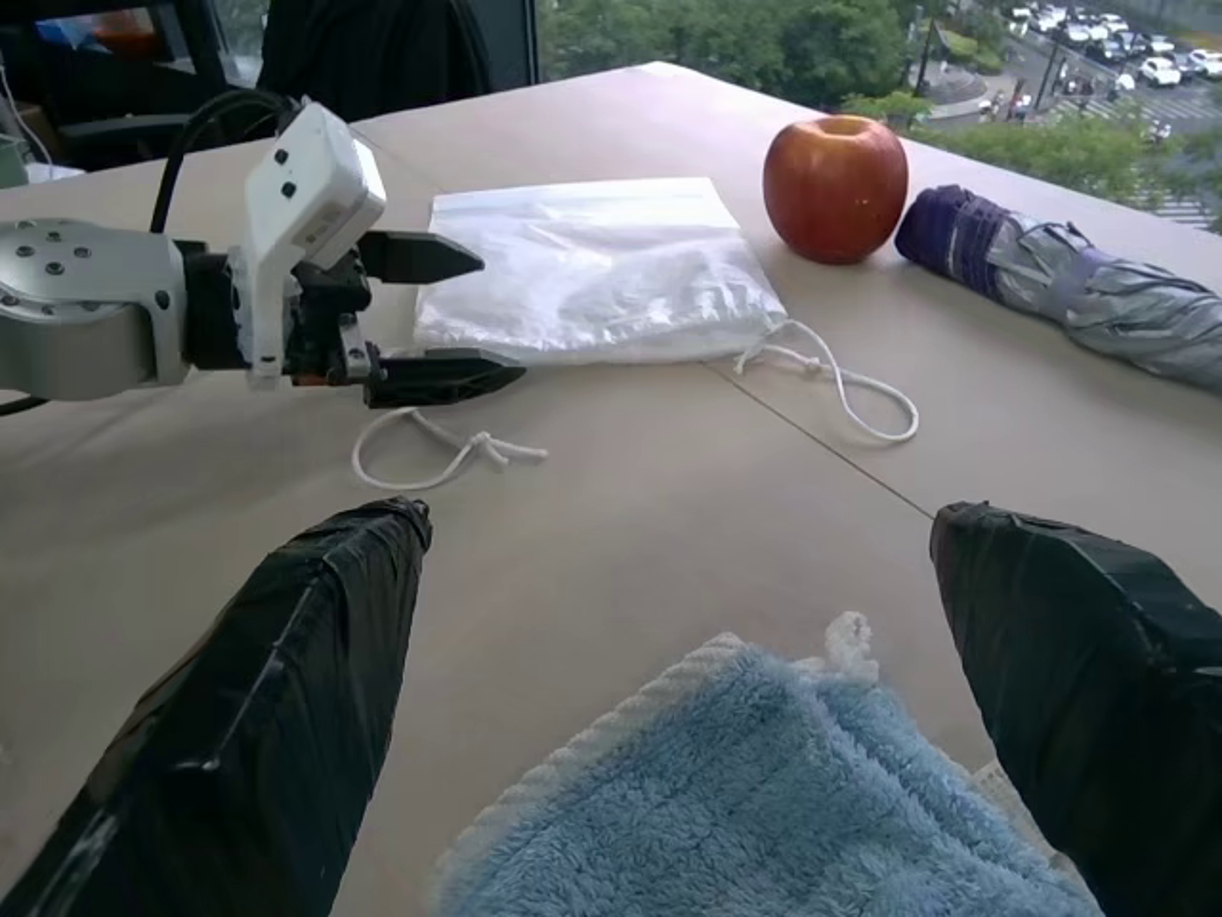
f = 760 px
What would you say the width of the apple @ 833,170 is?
About 8.2 cm.

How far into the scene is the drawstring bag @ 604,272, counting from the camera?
The depth is 45.5 cm.

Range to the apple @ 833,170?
That's 43.3 cm.

